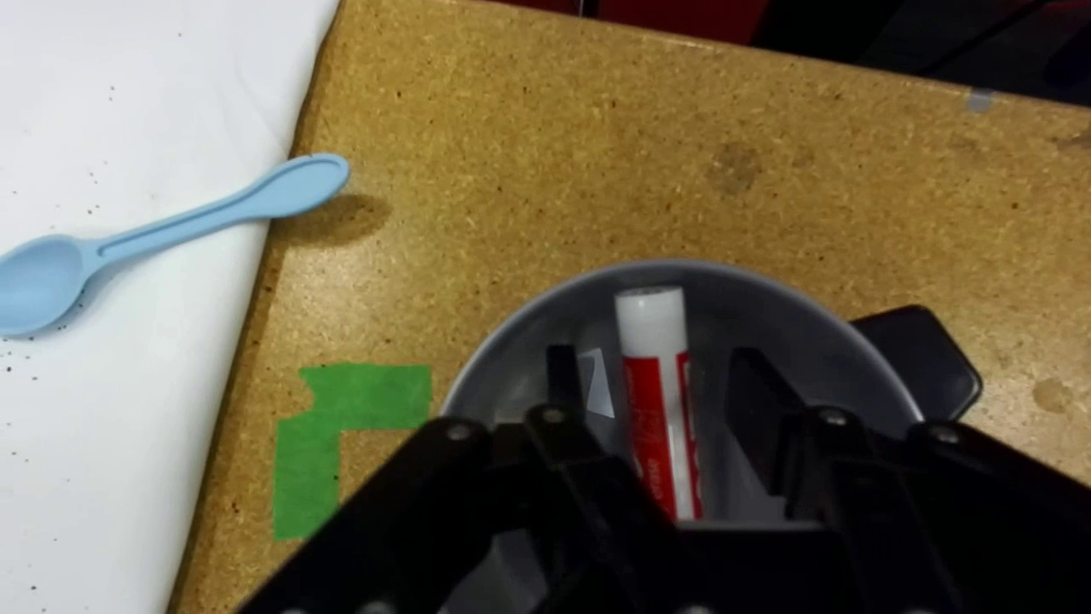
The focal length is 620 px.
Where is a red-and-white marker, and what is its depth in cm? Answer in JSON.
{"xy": [649, 308], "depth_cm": 15.1}
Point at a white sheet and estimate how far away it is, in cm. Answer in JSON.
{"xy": [153, 86], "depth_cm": 23.6}
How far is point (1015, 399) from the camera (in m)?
0.200
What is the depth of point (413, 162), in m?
0.227
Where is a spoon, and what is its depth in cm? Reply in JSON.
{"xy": [47, 269], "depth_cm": 22.0}
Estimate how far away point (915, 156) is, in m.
0.216
